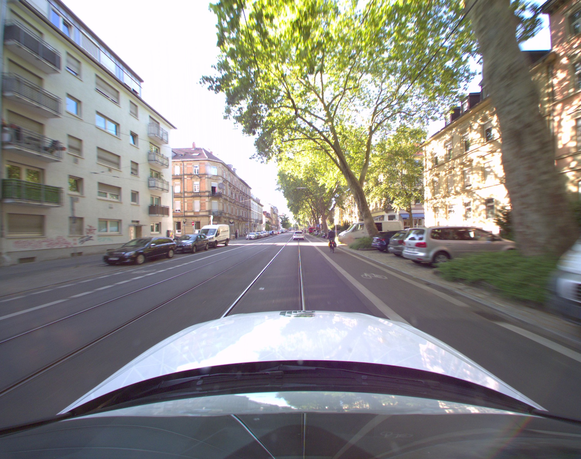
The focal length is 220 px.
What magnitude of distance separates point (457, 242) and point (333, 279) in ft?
17.4

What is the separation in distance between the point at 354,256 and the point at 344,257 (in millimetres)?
1116

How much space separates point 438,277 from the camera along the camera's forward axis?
6.78 metres

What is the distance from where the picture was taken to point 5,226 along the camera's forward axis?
442 inches

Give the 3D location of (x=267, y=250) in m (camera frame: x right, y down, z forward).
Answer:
(-2.13, 1.76, 17.28)

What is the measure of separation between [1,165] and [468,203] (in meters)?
34.1

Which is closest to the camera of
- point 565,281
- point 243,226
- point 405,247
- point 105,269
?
point 565,281

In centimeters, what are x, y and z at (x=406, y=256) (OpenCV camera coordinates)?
(476, 117, 922)

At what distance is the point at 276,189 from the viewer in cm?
4315

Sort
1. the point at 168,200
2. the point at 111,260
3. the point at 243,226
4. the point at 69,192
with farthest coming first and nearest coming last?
1. the point at 243,226
2. the point at 168,200
3. the point at 69,192
4. the point at 111,260

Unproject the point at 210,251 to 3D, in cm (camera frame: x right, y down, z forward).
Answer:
(-746, 200, 1933)

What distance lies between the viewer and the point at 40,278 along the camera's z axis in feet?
27.6

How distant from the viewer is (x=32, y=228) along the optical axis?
493 inches

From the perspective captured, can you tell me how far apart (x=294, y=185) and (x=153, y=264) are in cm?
3138

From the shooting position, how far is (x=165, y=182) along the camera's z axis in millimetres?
23792

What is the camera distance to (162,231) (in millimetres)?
24159

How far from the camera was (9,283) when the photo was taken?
7609mm

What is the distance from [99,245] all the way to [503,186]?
23.2m

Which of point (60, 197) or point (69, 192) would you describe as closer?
point (60, 197)

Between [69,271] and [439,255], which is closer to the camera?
[439,255]

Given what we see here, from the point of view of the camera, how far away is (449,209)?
80.7 feet

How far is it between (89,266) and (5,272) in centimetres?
281

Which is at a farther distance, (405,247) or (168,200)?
(168,200)
